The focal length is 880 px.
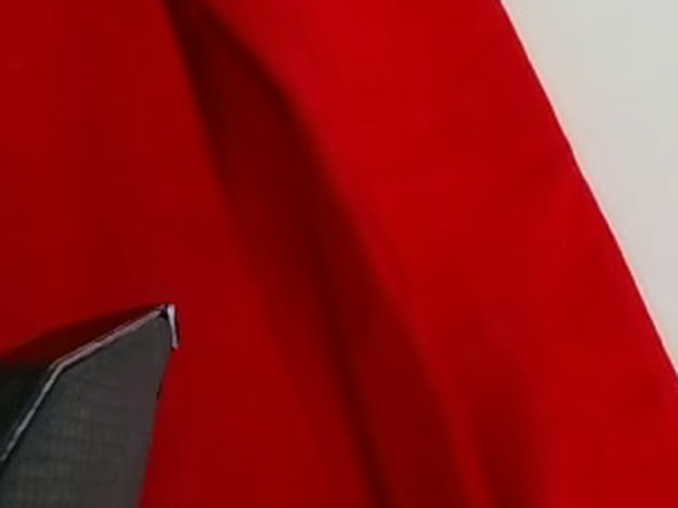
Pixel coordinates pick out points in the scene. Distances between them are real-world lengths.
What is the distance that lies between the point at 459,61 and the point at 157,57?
62 millimetres

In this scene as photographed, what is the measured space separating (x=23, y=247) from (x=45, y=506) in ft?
0.30

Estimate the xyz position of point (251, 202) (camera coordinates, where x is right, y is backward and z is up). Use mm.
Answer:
(-15, -160, 9)

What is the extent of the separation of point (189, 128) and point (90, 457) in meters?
0.10

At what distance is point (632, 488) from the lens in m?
0.13

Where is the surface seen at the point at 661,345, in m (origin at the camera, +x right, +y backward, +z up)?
(0.057, -0.150, -0.016)

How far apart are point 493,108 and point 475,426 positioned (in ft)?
0.24

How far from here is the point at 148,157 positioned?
0.539 feet

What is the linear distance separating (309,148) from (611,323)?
6.3cm

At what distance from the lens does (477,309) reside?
149mm

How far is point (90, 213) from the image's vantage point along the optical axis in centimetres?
15.7

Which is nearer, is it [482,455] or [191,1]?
[482,455]

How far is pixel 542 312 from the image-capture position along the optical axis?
15.1cm

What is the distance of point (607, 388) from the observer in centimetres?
14.4

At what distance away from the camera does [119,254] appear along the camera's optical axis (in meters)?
0.15

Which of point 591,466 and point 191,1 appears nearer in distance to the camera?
point 591,466

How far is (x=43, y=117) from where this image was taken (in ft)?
0.55

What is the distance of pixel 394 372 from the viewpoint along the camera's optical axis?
14.1cm

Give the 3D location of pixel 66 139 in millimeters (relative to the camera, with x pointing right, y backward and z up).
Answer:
(-50, -166, 21)
